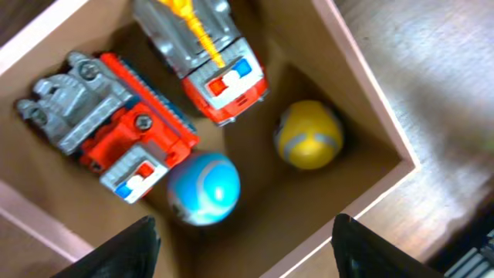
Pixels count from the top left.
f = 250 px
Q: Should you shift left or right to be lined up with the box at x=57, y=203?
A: left
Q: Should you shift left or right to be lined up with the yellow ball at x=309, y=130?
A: right
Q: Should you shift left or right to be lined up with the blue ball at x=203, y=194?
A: left
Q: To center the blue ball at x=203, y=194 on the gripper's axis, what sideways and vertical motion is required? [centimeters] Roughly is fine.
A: left by 3 centimeters, then down by 5 centimeters
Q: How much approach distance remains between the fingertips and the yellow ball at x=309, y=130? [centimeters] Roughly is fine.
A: 10 centimeters
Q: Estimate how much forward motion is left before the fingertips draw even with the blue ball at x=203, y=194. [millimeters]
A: 80 millimeters
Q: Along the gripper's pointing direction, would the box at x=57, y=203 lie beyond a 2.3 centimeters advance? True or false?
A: true
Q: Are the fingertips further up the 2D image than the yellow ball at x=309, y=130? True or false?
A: false
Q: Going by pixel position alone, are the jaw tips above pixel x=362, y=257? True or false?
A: true
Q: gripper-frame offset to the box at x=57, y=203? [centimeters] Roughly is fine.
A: left by 11 centimeters, then down by 2 centimeters, then forward by 4 centimeters
